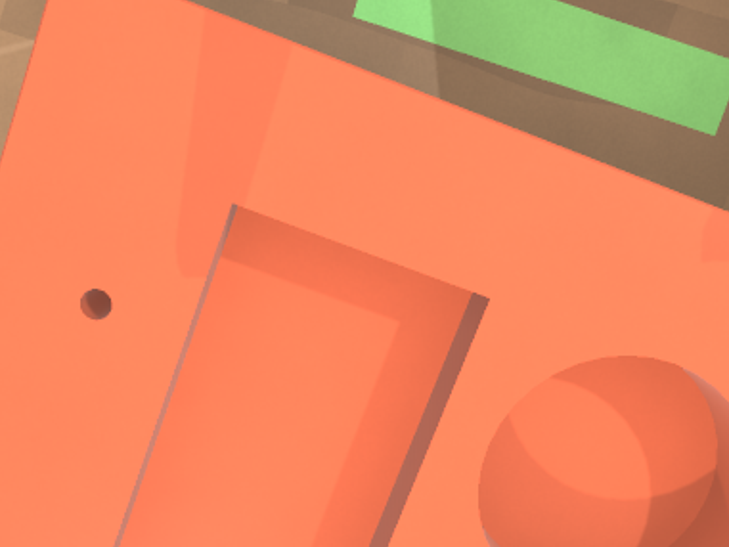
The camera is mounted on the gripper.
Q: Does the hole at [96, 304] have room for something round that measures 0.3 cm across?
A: Yes
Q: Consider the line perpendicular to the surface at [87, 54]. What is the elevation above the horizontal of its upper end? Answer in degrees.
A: 90
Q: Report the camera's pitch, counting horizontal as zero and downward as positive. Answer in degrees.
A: 81
